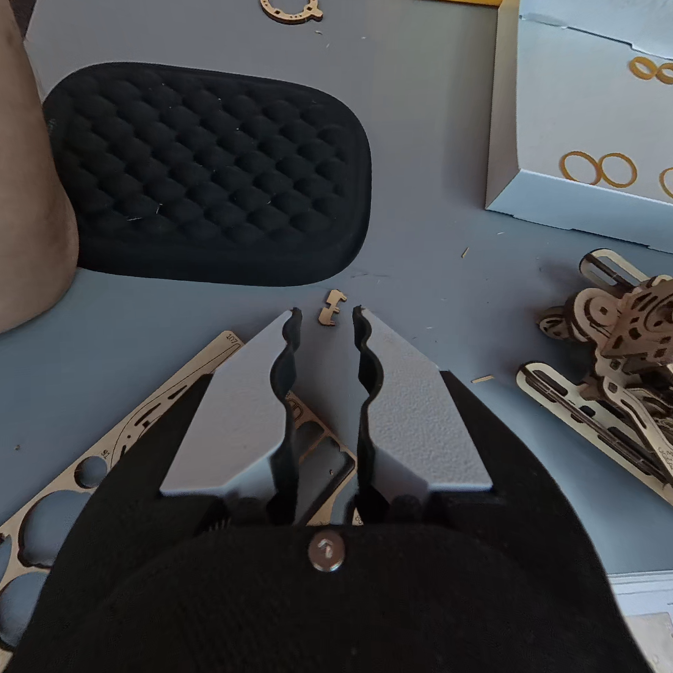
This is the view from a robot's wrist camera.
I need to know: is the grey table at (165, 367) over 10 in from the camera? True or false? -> false
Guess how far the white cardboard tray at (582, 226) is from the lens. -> around 19.3 cm
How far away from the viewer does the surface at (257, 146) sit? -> around 16.7 cm
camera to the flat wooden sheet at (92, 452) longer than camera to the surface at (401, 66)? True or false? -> false
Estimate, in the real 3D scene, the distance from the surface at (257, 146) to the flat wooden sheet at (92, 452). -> around 17.2 cm
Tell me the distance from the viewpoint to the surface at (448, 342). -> around 17.1 cm
